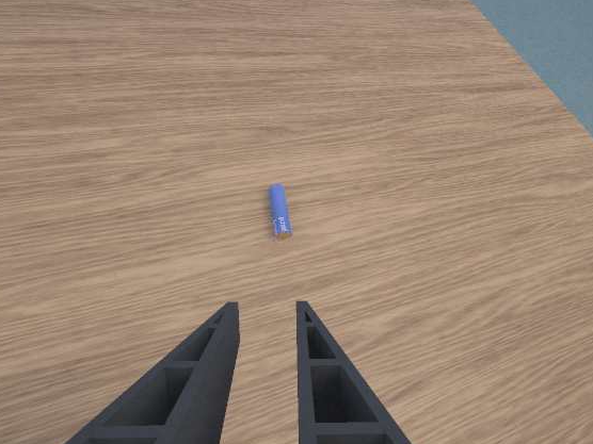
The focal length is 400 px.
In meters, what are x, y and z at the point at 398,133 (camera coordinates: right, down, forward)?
(0.117, -0.102, 0.462)

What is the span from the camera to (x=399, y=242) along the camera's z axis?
0.379 m

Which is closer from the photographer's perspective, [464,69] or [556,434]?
[556,434]

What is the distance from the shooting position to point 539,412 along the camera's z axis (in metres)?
0.324

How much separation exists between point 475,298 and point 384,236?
0.098 metres

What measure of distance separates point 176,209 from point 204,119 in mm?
110

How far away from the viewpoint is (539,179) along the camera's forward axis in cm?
48.2

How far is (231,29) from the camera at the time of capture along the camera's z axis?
487mm

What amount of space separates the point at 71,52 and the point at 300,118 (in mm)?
241

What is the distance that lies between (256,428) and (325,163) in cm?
24.9

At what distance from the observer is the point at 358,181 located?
0.407 m

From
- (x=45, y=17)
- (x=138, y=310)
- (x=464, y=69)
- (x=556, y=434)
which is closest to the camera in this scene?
(x=138, y=310)

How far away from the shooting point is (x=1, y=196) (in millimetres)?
306

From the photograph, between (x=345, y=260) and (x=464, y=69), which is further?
(x=464, y=69)

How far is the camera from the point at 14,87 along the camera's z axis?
0.361 m

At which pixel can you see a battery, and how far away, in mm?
(279,212), 346 mm

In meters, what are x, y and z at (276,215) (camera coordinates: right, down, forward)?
(-0.017, -0.006, 0.345)

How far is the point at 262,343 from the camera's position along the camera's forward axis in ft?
0.976
